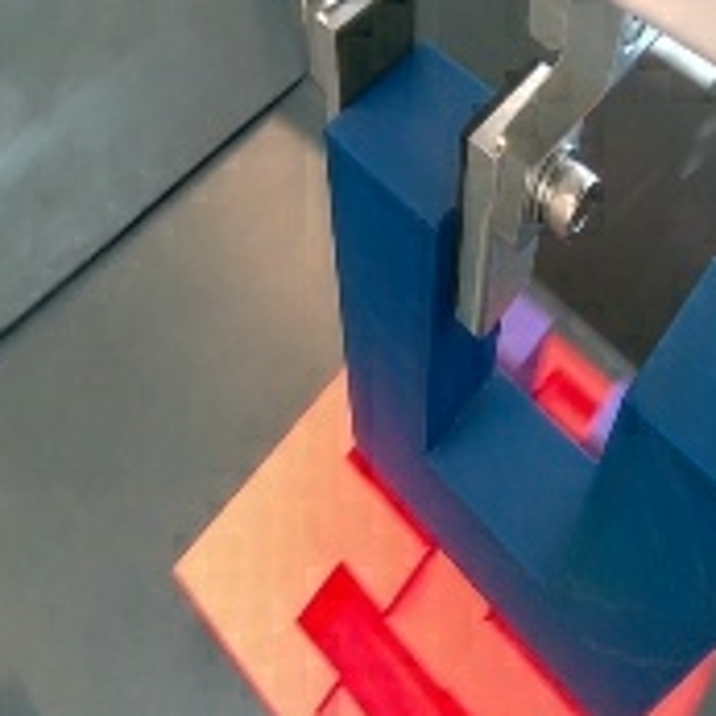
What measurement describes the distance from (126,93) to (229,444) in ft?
0.76

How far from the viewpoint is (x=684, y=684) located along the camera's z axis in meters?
0.30

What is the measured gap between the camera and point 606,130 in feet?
1.27

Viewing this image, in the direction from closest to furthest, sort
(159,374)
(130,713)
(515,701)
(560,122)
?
(560,122) < (515,701) < (130,713) < (159,374)

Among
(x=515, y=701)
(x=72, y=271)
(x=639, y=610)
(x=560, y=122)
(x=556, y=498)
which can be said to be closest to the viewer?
(x=560, y=122)

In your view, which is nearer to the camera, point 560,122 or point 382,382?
point 560,122

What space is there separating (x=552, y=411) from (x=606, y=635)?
0.25m

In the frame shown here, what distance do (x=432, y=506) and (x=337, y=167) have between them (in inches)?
3.34

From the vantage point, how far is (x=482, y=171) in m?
0.11

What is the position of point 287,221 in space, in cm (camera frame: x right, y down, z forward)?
(-5.5, -8.1, 51.4)

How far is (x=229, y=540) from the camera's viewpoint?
34.9 centimetres

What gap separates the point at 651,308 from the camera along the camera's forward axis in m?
0.42

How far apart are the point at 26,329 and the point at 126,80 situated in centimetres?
16.1

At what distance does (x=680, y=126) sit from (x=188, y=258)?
34.7 centimetres

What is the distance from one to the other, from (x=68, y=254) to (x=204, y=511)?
19.4 cm

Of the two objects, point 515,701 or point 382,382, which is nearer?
point 382,382

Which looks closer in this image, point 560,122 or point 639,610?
point 560,122

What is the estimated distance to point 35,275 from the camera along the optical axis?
0.48m

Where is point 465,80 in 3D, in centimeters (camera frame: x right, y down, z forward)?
(2.3, -4.4, 13.6)

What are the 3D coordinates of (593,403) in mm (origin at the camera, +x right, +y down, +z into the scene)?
(140, 20, 377)

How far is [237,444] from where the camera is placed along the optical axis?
43.4cm

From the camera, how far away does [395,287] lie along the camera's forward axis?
0.14 meters

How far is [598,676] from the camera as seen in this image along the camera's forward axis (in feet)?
0.52
